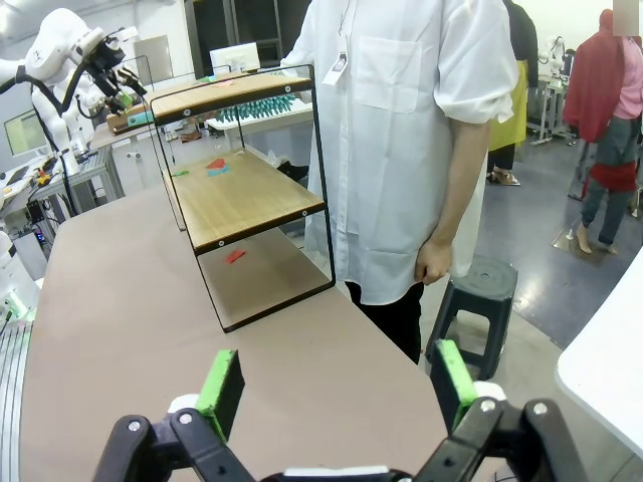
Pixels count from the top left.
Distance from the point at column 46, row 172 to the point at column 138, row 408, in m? Close to 2.67 meters.
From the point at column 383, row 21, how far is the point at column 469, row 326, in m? ~1.36 meters
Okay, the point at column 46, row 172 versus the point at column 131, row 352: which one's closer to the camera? The point at column 131, row 352 is closest.
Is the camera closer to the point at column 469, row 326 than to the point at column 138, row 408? nope
